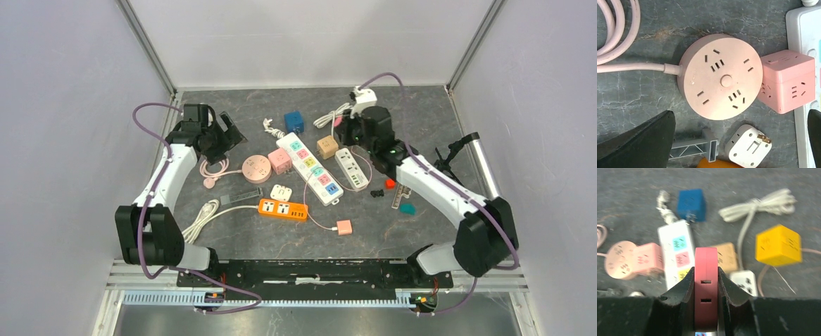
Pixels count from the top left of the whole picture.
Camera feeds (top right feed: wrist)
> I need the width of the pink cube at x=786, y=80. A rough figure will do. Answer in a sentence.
Side to side, the width of the pink cube at x=786, y=80 is about 67 millimeters.
